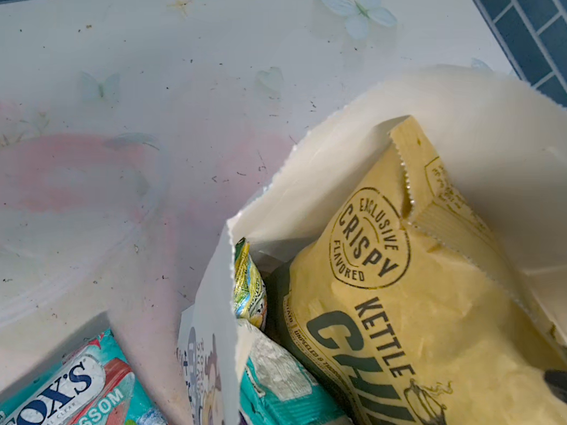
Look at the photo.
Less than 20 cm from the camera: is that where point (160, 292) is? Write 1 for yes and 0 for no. 0
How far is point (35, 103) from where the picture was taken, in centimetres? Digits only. 34.7
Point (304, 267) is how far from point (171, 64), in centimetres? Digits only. 31.2
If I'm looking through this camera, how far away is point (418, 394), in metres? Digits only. 0.165
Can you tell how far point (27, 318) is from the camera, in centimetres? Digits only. 27.7
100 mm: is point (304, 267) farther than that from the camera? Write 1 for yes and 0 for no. 1
